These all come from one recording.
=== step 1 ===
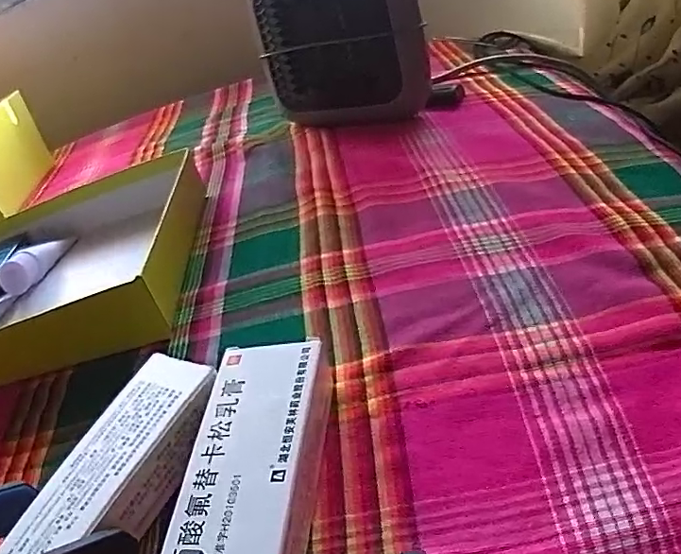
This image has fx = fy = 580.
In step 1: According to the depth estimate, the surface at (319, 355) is 18.8 cm from the camera.
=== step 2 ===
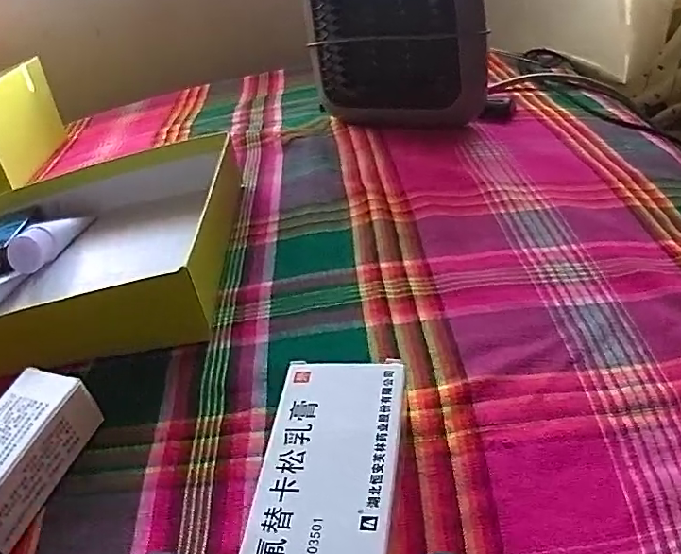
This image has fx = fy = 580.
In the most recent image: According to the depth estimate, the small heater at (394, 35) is 34.8 cm from the camera.
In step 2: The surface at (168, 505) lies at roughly 16.2 cm from the camera.
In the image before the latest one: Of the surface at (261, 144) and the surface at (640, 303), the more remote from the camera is the surface at (261, 144).
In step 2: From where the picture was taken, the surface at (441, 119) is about 36.8 cm away.
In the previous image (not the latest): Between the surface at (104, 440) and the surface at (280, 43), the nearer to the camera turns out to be the surface at (104, 440).
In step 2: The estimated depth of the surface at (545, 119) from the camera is 38.4 cm.
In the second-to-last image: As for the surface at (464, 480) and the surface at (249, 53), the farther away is the surface at (249, 53).
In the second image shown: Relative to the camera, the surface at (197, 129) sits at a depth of 45.9 cm.
